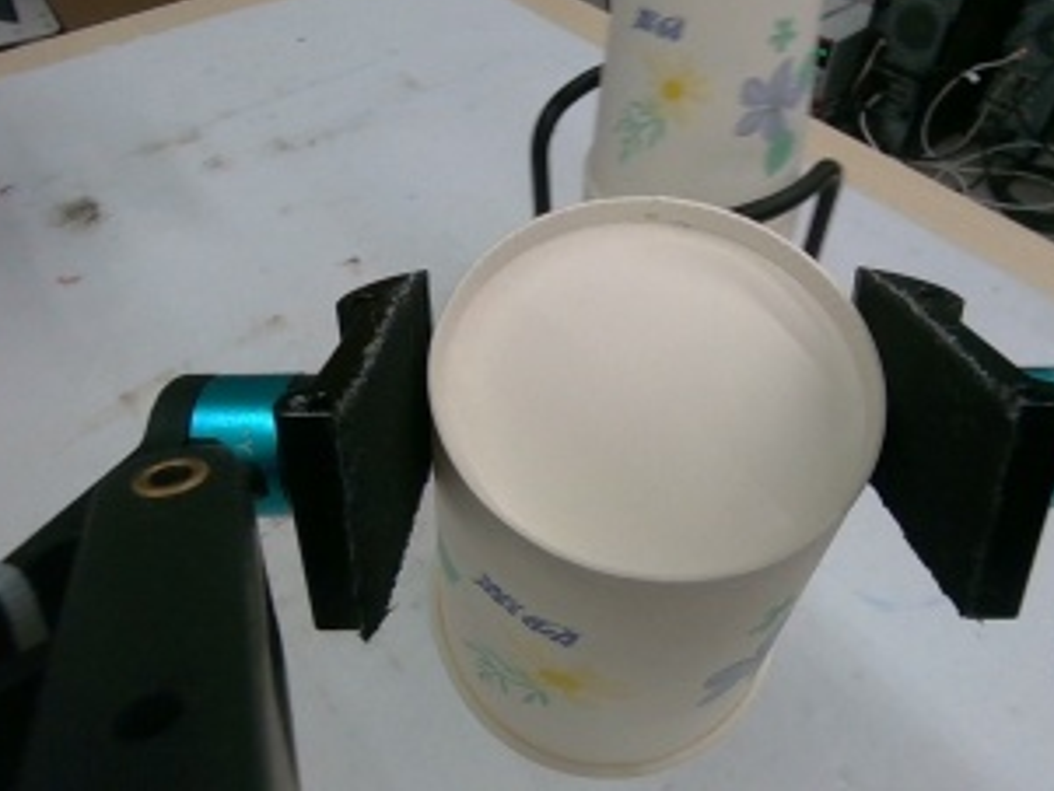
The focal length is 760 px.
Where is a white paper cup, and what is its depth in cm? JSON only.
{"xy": [660, 393], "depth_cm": 9.1}
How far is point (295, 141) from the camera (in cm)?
44.8
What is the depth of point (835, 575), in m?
0.273
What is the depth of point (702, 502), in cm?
8.5
